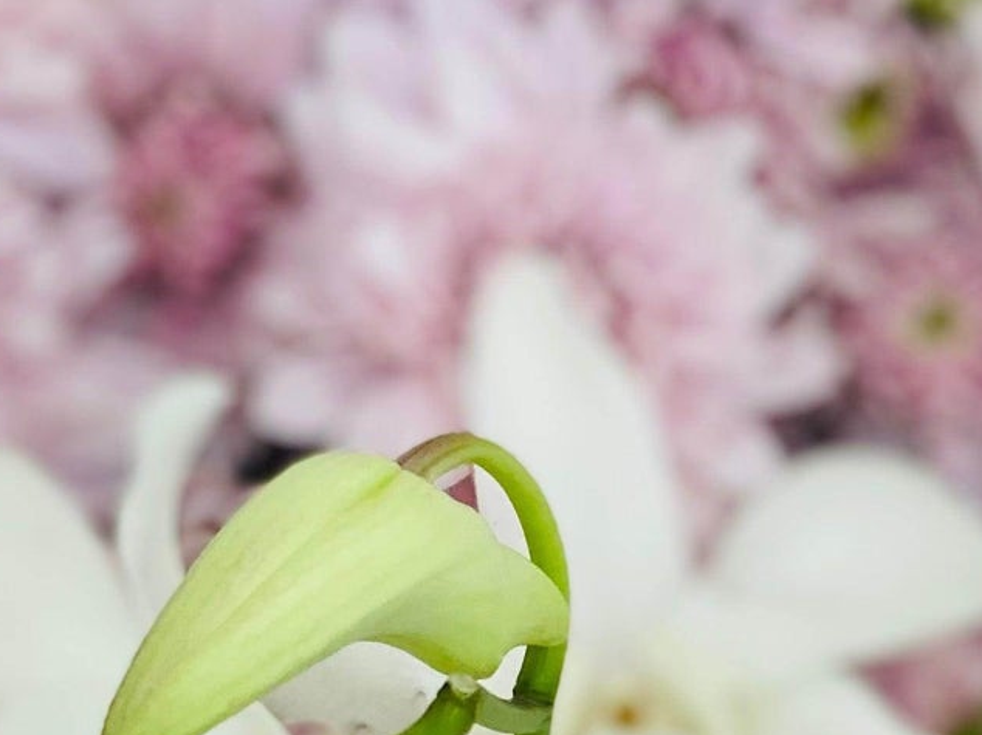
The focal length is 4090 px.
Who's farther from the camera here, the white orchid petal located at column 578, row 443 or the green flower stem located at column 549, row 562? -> The white orchid petal
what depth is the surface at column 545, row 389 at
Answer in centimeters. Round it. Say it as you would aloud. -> Thirty-three centimetres
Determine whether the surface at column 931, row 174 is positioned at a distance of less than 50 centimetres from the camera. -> Yes
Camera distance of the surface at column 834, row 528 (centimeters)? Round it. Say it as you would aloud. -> Thirty-five centimetres
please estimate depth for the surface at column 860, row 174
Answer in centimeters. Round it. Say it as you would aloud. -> Forty centimetres
